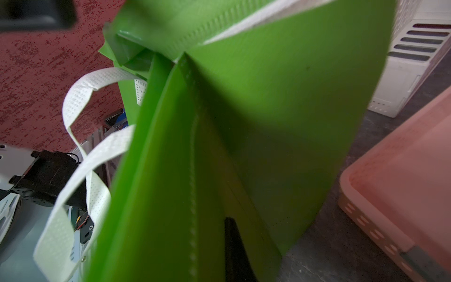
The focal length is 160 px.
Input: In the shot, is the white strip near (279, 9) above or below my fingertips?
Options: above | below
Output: above
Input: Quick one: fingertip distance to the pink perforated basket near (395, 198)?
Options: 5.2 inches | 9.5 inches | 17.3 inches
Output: 9.5 inches
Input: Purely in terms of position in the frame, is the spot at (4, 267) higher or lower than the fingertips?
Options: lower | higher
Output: lower
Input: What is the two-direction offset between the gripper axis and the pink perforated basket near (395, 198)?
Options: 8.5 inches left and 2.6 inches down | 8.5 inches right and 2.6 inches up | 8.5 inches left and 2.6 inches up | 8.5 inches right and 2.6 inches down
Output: 8.5 inches right and 2.6 inches down
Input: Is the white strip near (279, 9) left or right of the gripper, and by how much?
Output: 0.5 inches right
